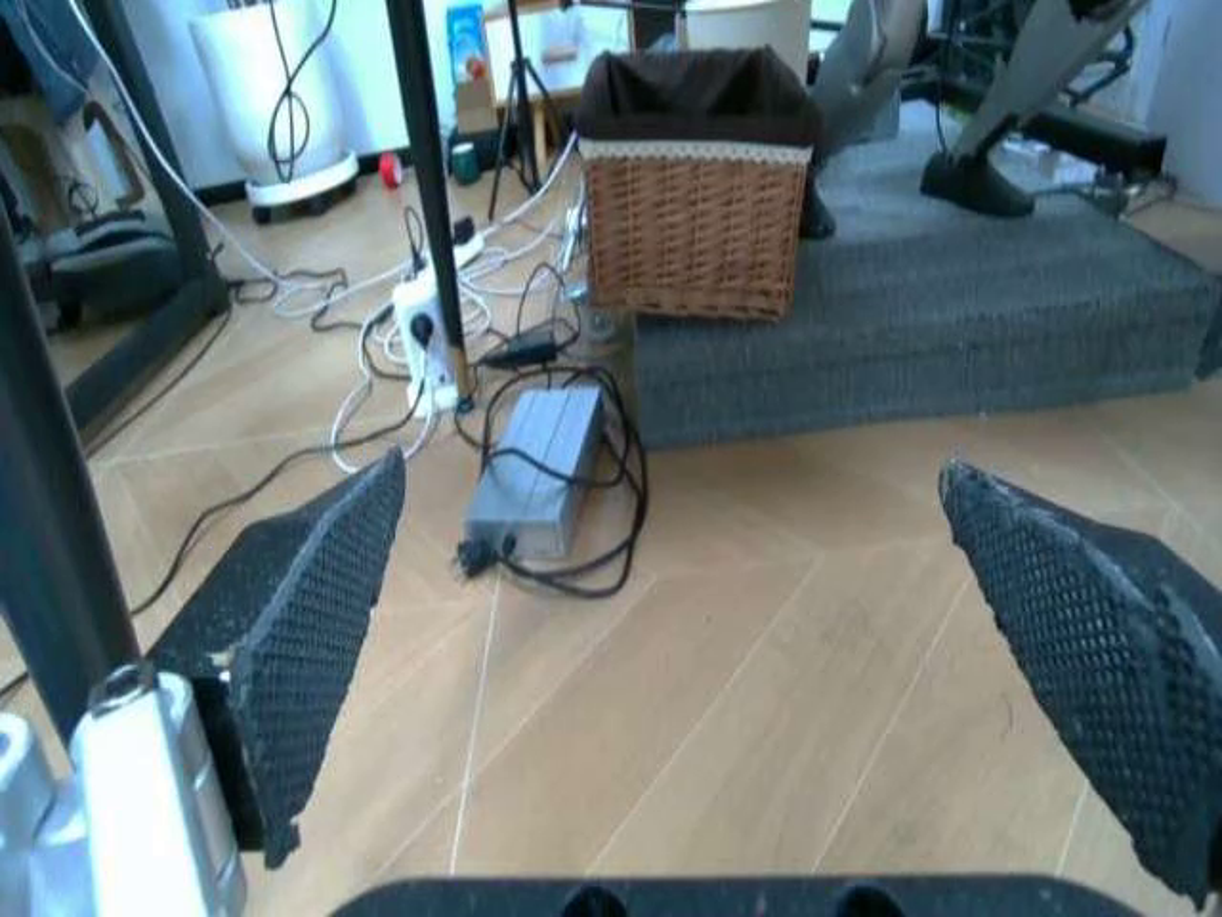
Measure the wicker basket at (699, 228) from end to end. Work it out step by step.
Physical size ≈ 28.4 cm
Endpoints: (591, 225), (797, 232)
Size in pixels = √((797 − 591)² + (232 − 225)²) = 206 px
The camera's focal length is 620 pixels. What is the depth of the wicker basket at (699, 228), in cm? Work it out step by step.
Distance = focal length × physical size ÷ size in pixels = 620 × 28.4 ÷ 206 = 85.5 cm
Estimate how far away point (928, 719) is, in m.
0.582
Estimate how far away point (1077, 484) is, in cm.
76.2
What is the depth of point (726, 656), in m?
0.663
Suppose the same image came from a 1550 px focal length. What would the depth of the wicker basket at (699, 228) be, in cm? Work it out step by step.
Distance = focal length × physical size ÷ size in pixels = 1550 × 28.4 ÷ 206 = 213.7 cm
